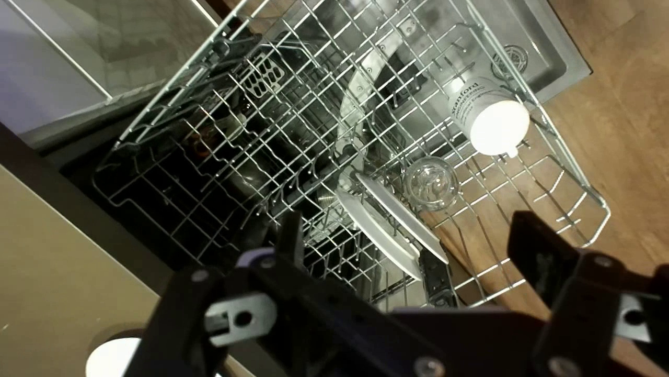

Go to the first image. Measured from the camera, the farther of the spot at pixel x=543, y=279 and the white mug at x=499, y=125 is the white mug at x=499, y=125.
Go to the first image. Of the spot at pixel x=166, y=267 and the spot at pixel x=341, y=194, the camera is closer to the spot at pixel x=166, y=267.
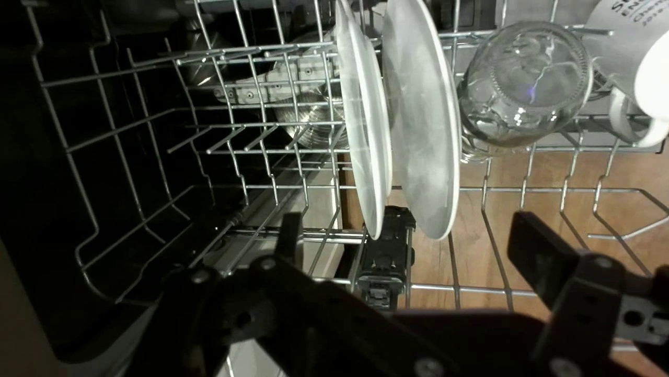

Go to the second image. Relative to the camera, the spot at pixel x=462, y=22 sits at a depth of 358 mm.
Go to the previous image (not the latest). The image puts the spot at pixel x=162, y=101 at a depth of 516 mm.
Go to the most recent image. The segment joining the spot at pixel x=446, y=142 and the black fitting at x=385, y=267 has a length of 146 mm.
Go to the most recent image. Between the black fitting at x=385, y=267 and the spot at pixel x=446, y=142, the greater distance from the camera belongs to the black fitting at x=385, y=267.
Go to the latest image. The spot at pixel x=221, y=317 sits 110 mm from the camera.
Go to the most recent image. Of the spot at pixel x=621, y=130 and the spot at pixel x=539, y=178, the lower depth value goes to the spot at pixel x=621, y=130.
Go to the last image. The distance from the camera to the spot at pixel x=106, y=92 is 375 mm.
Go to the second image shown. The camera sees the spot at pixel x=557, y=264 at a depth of 126 mm.
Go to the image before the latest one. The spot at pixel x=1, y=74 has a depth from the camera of 460 mm.
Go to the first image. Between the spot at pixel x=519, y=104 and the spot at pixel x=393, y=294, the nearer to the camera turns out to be the spot at pixel x=519, y=104.
